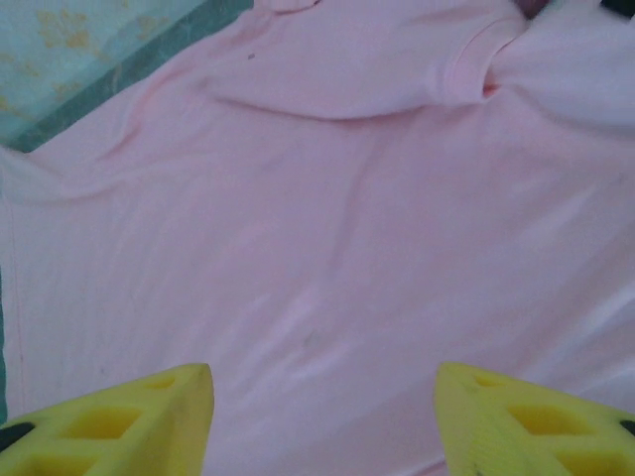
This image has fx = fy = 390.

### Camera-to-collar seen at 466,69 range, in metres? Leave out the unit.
0.259

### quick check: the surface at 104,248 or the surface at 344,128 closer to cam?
surface at 344,128

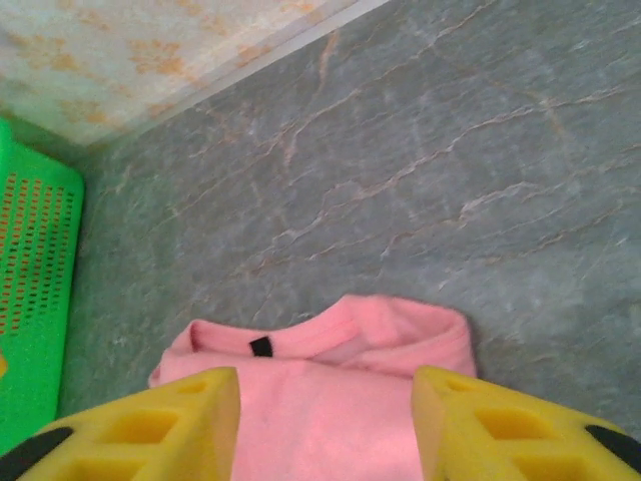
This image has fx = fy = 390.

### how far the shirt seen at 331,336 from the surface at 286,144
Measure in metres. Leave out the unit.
0.142

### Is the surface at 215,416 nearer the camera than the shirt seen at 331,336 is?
Yes

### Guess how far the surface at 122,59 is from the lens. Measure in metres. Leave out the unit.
0.353

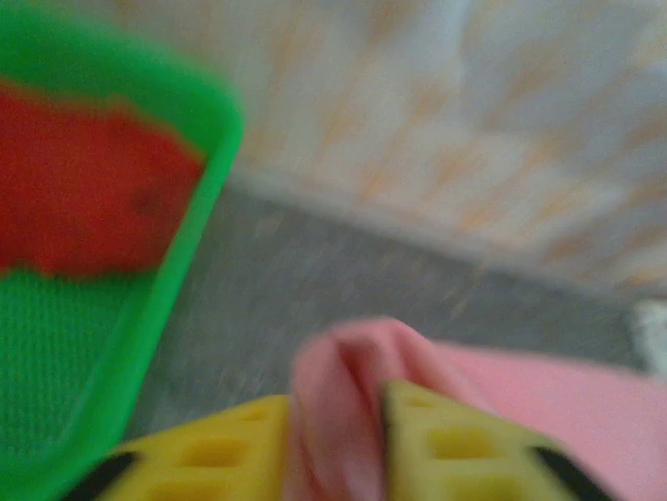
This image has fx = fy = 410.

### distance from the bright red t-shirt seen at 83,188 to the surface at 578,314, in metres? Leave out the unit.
0.592

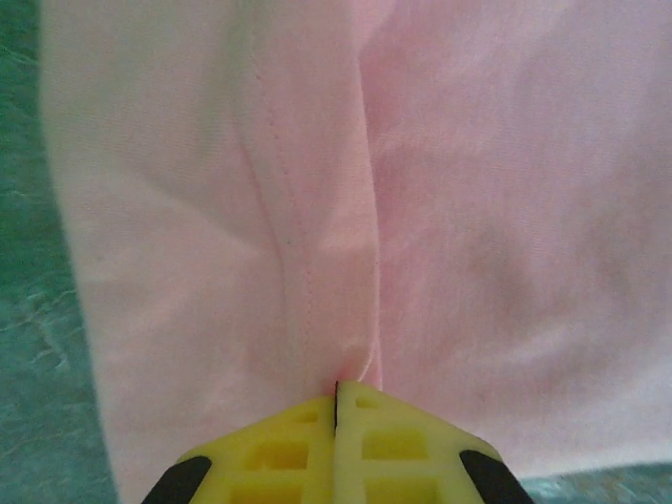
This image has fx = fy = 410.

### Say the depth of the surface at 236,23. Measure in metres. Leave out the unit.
0.090

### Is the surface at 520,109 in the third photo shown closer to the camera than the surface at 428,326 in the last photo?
No

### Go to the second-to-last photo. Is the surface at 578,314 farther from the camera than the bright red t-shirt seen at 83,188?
Yes

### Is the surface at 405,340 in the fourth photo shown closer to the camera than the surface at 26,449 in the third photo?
Yes

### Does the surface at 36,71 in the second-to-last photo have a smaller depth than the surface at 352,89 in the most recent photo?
No

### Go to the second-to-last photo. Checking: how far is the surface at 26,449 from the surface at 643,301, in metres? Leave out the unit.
0.752

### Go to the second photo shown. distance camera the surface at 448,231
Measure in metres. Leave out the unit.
0.210

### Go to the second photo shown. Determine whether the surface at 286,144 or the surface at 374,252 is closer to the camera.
surface at 374,252

